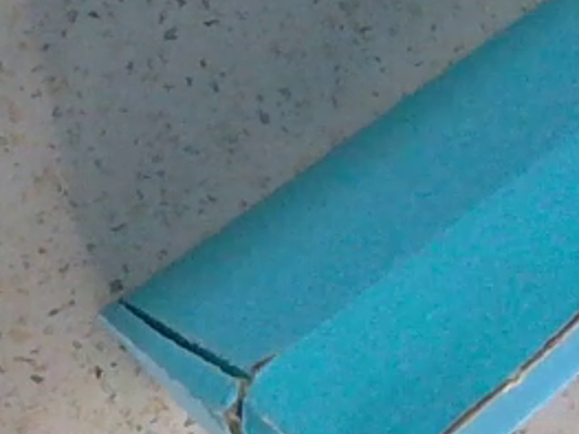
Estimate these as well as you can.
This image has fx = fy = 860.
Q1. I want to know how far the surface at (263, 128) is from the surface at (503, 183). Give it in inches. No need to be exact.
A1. roughly 5 in

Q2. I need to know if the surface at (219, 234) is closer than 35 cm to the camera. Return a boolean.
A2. true

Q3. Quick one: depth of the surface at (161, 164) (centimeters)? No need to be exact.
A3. roughly 24 cm

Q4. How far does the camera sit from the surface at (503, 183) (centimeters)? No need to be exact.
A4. roughly 13 cm

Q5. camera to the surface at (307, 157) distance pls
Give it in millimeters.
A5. roughly 249 mm

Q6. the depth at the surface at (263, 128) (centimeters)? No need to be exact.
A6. roughly 25 cm

